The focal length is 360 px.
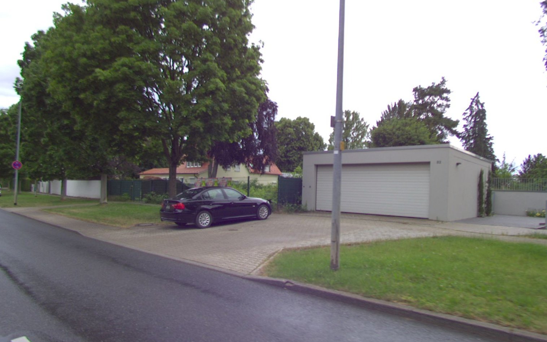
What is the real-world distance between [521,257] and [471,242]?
1.80m

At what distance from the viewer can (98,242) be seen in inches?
433

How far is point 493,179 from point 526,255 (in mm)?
14725

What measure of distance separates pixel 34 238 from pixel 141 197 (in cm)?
1877

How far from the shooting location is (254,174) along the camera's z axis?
4869 cm

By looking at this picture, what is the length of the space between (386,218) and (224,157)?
2958 cm

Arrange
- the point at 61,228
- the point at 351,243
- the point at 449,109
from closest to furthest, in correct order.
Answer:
the point at 351,243 → the point at 61,228 → the point at 449,109

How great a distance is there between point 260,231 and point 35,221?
42.4ft

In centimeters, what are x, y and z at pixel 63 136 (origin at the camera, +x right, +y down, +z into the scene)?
(-1219, -195, 2160)

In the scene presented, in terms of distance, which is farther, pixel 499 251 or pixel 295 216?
pixel 295 216

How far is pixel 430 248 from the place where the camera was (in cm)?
761

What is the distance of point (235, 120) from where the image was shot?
15920 mm

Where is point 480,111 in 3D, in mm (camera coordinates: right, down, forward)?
(28408, -7940, 48424)

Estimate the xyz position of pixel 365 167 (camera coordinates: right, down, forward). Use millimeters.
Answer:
(4406, -180, 17038)

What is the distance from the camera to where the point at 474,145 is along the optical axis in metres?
48.6

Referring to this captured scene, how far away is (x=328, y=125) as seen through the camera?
6.09 metres

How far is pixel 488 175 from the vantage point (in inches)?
755

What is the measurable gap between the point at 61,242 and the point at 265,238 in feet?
20.9

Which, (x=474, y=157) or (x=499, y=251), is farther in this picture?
(x=474, y=157)

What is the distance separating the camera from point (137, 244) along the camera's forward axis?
34.2 feet

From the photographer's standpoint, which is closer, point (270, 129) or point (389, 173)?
point (389, 173)

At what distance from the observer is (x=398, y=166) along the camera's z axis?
627 inches

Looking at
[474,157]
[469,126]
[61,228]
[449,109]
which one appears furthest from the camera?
[449,109]
